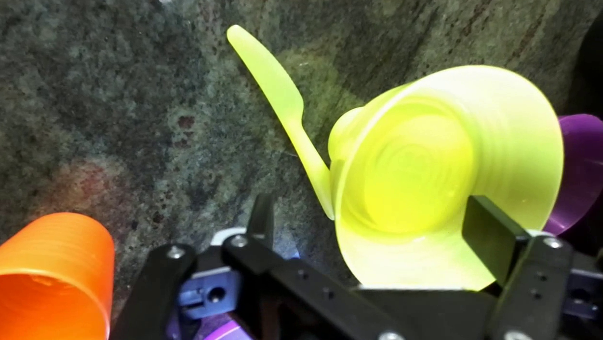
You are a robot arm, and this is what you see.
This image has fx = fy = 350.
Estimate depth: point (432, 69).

11 inches

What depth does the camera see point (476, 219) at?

6 inches

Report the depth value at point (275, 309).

4 inches

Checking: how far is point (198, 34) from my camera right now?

9 inches

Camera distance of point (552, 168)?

8 inches

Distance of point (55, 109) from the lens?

9 inches

